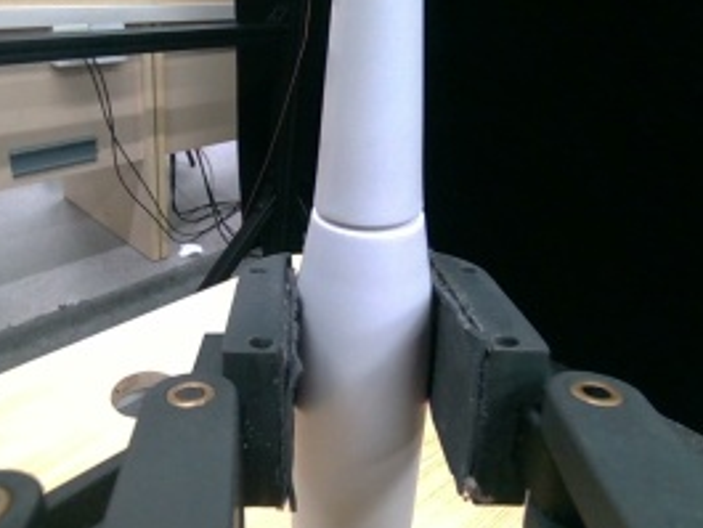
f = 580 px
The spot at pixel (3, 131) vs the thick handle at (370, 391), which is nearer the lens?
The thick handle at (370, 391).
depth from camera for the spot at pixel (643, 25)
0.69 m.
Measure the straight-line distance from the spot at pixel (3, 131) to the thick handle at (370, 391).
1.39 m.
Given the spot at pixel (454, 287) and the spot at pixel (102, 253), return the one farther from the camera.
The spot at pixel (102, 253).
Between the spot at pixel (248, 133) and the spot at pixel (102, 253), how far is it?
0.61 m.
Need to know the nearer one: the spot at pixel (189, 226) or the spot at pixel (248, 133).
The spot at pixel (248, 133).
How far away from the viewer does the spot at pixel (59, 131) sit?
1.30 m.
